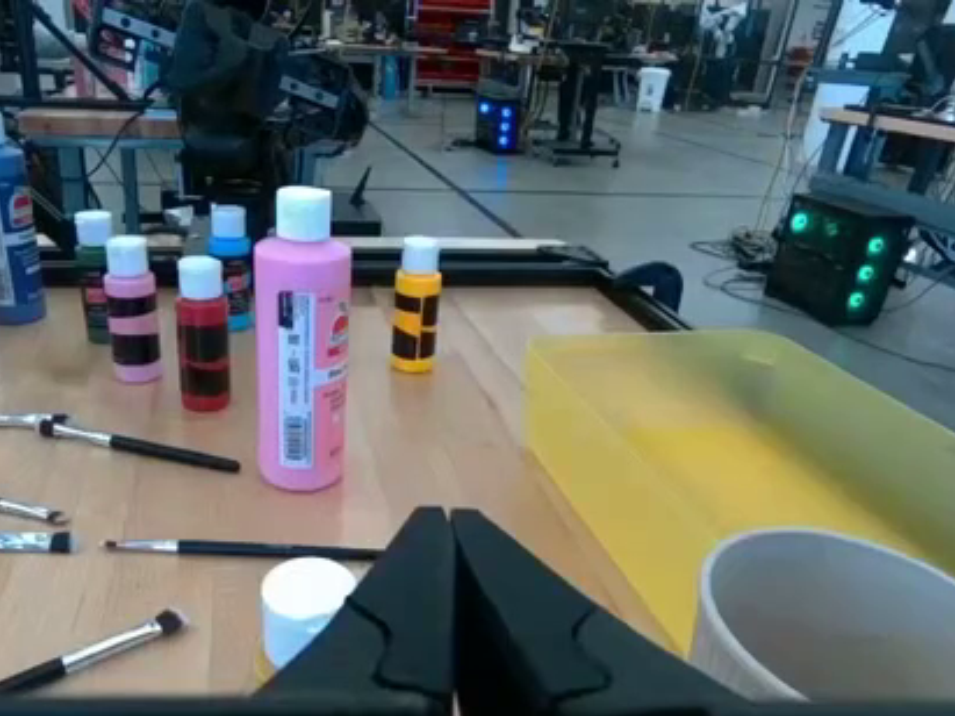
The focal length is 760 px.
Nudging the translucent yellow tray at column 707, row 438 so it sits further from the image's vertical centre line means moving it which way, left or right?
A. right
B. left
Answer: A. right
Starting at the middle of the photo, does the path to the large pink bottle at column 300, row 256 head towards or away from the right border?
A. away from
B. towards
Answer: A. away from
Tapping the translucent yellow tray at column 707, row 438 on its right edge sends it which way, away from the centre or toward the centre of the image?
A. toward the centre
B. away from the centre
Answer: A. toward the centre
